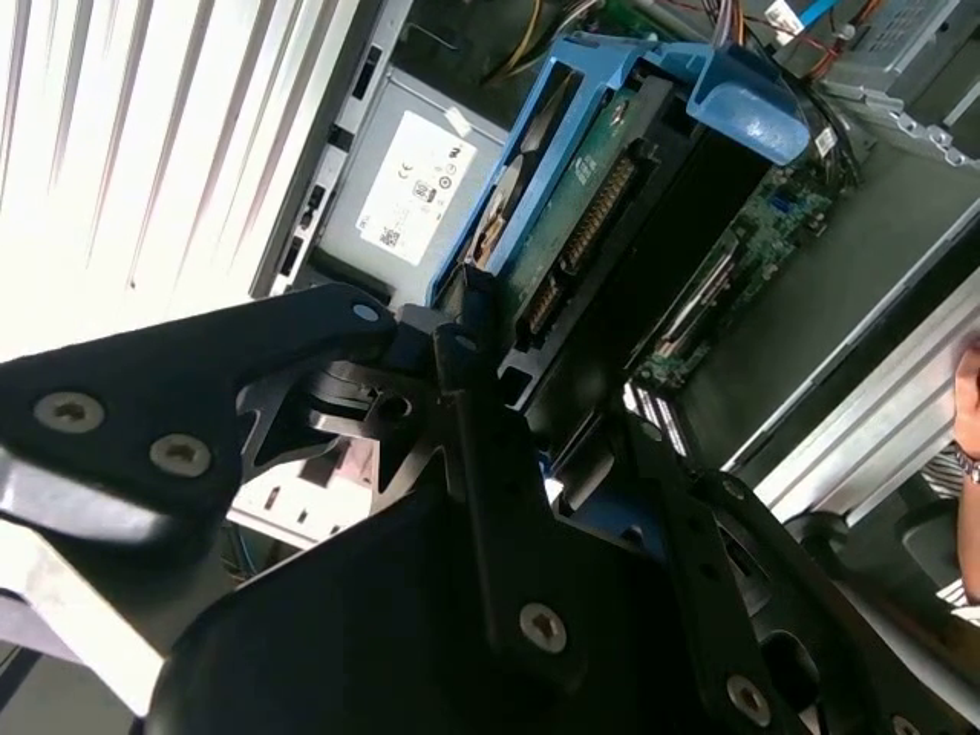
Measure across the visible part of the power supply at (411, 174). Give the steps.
Physical span ≈ 11.3 cm
Endpoints: (362, 273), (450, 98)
Apparent span = √((450 − 362)² + (273 − 98)²) = 196 px
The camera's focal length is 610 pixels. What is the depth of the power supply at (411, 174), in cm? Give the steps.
Distance from the camera = focal length × physical span ÷ apparent span = 610 × 11.3 ÷ 196 = 35.2 cm
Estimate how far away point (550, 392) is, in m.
0.128
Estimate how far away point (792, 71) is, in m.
0.391
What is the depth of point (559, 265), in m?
0.123
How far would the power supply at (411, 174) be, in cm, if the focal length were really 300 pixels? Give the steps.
Distance from the camera = focal length × physical span ÷ apparent span = 300 × 11.3 ÷ 196 = 17.3 cm
